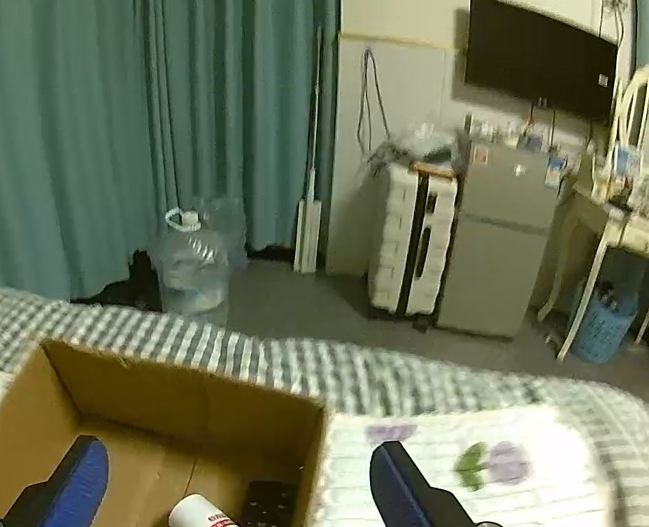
Query: For the log: distance between the point at (61, 119) and the point at (466, 267)?
[A] 1.12 m
[B] 1.72 m
Result: B
Query: What is the true 3D distance from the point at (541, 511) to the point at (401, 332)?
[A] 3.22 m
[B] 1.59 m
[C] 0.39 m
[D] 0.79 m
Result: B
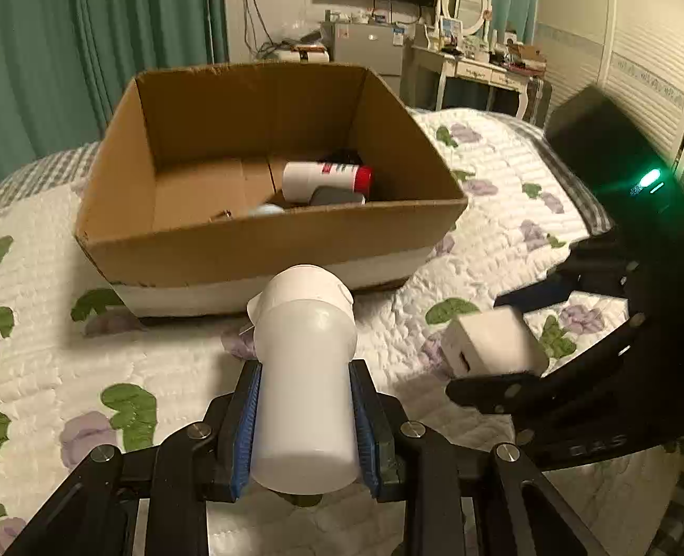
Query: For the log: distance between the point at (165, 23) and the point at (442, 524)?
[A] 1.92 m
[B] 0.88 m
Result: A
Query: What is the true 3D distance from the point at (172, 236) to the point at (412, 121)?
[A] 0.18 m
[B] 0.29 m
Result: A
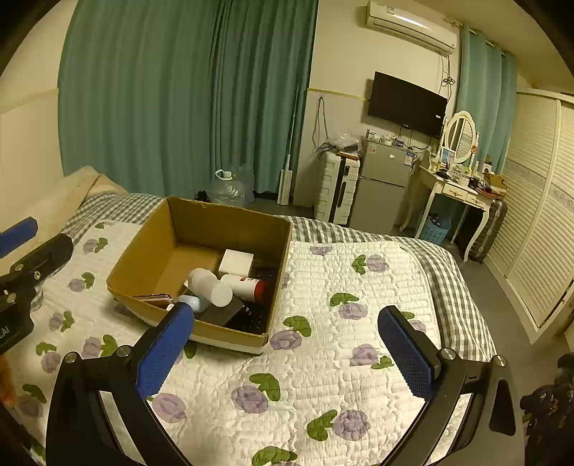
Query: For the log: distance between the point at (209, 315) and the point at (244, 317)?
[A] 0.05 m
[B] 0.22 m
[C] 0.10 m
Result: A
Query: What is the true 3D distance from the point at (389, 342) to the point at (203, 208)?
[A] 0.72 m
[B] 0.07 m
[C] 0.34 m
[D] 0.16 m
Result: C
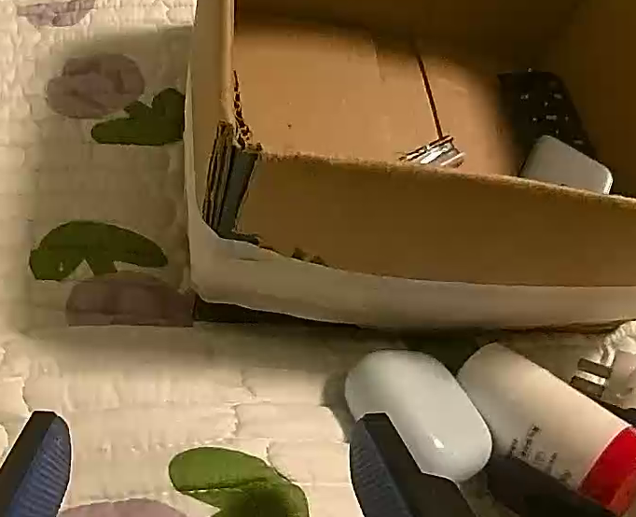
Query: For the log: distance between the point at (475, 258) and the point at (626, 229)?
[A] 0.05 m
[B] 0.10 m
Result: A
Query: What is the true 3D distance from the point at (454, 81) to the point at (512, 434)?
[A] 0.09 m
[B] 0.04 m
[C] 0.43 m
[D] 0.20 m
Result: D
